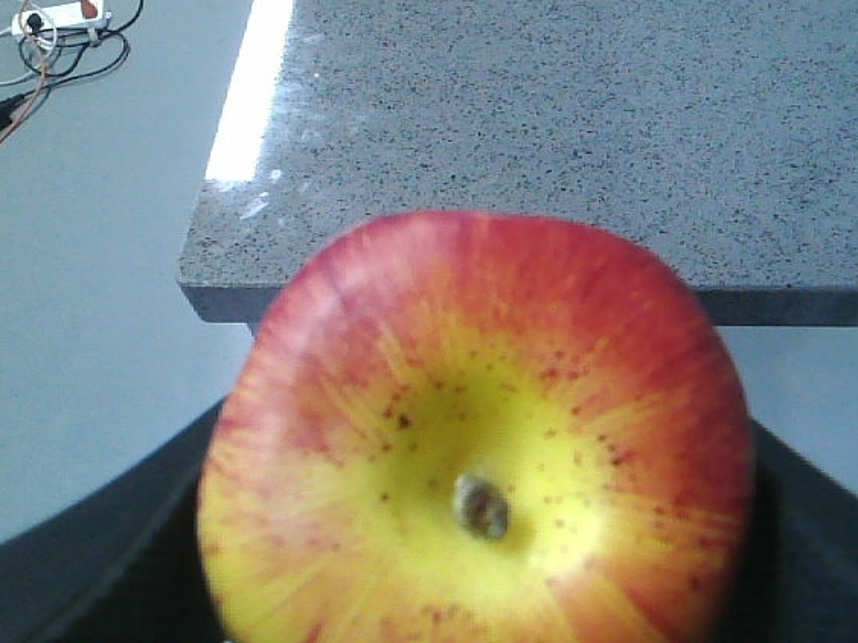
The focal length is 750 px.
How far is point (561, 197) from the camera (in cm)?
42.6
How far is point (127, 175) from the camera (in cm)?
157.4
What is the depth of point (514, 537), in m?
0.080
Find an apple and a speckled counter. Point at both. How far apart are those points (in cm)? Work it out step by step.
Apple: at (479, 431), depth ≈ 8.3 cm
Speckled counter: at (605, 95), depth ≈ 47.4 cm
Difference in the image plane ≈ 14.3 cm
Depth difference = 47.4 - 8.3 = 39.1 cm
Total distance = √(difference in the image plane² + depth difference²) = √(14.3² + 39.1²) = 41.6 cm
